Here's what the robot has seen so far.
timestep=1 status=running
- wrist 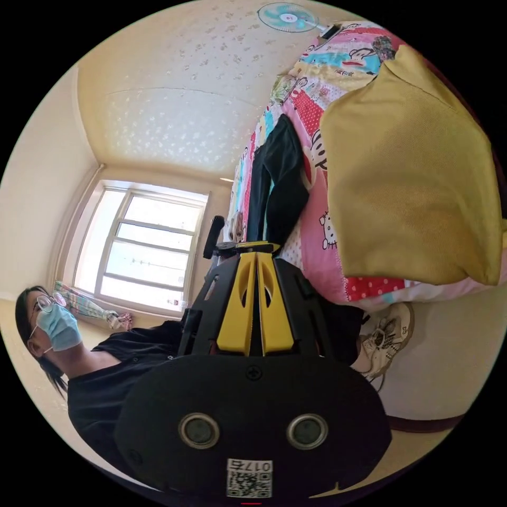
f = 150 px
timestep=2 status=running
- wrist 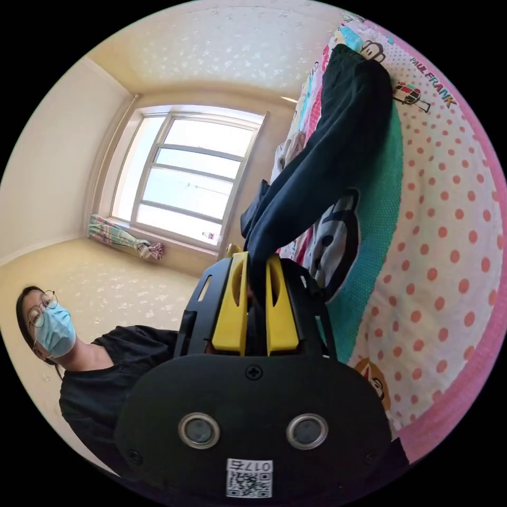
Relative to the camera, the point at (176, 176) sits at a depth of 1.5 m.
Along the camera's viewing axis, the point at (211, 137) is 1.5 m out.
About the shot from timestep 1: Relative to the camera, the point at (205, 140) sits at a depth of 1.4 m.
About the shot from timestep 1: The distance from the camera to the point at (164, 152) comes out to 1.5 m.
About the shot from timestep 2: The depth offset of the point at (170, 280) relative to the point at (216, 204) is -0.3 m.
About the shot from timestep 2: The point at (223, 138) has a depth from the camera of 1.5 m.
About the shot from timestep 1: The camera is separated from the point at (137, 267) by 1.6 m.
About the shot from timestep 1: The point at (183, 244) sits 2.0 m from the camera.
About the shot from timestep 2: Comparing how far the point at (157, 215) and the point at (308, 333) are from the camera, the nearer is the point at (308, 333).
